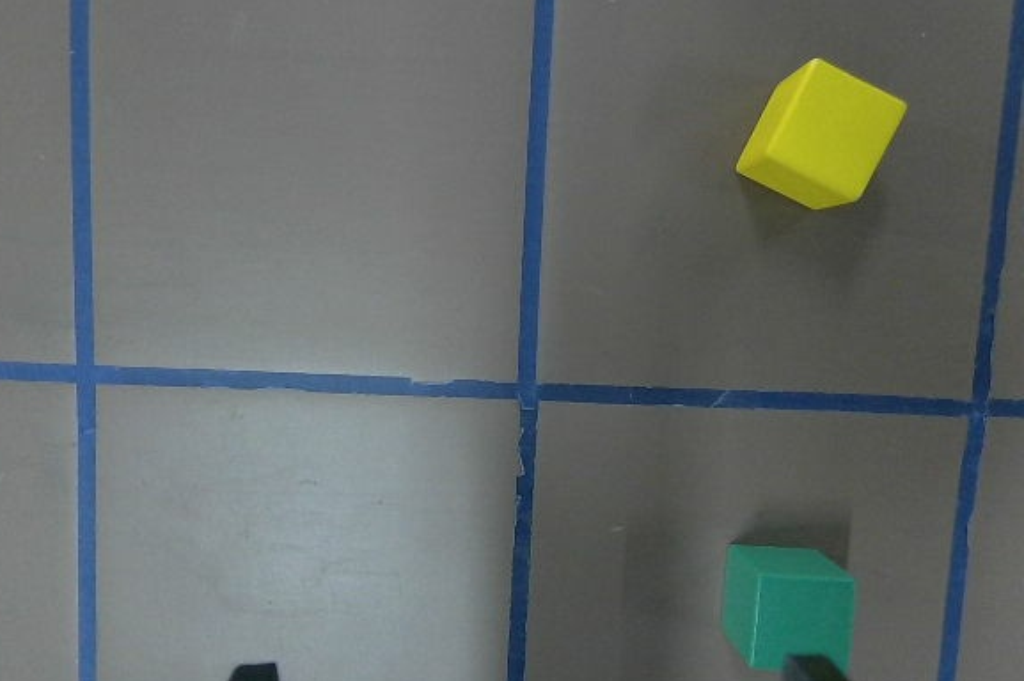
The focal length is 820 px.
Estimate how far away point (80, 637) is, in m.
0.462
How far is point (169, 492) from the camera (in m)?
0.453
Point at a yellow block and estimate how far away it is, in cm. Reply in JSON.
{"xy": [829, 123], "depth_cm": 37.8}
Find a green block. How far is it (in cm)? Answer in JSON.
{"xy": [788, 600], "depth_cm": 40.2}
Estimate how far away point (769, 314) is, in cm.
43.7
